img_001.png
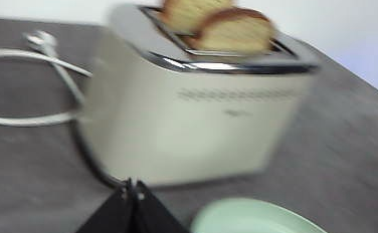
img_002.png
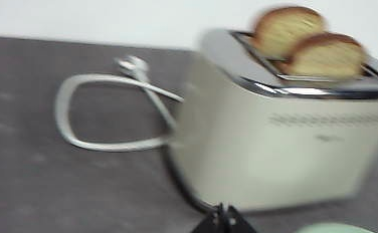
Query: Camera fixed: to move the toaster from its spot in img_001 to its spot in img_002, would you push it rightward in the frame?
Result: yes
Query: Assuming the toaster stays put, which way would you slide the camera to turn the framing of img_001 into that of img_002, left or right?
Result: left
